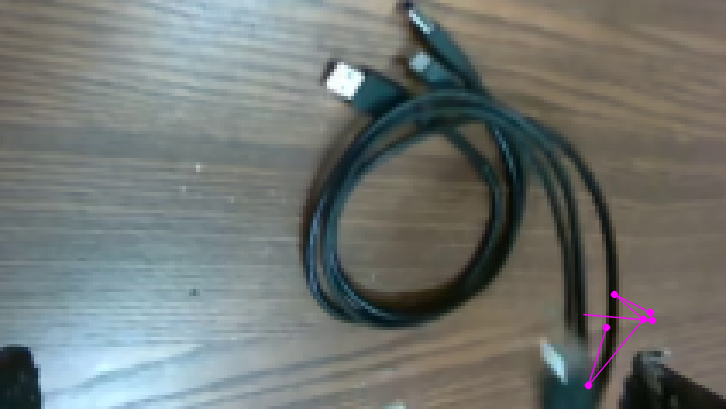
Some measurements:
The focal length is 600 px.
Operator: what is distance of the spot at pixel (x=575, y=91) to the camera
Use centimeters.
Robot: ~29.3cm
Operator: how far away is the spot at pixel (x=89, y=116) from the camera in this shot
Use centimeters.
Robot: ~21.2cm
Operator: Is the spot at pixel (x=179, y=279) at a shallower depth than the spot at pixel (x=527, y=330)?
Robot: yep
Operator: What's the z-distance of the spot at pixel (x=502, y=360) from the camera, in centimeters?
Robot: ~33.4cm
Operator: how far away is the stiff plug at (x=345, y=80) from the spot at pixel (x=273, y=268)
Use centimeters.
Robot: ~8.7cm
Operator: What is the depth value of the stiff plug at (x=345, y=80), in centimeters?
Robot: ~24.1cm
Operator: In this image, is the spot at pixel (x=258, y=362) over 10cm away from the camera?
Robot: yep
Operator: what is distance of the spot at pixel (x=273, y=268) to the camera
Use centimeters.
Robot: ~26.1cm
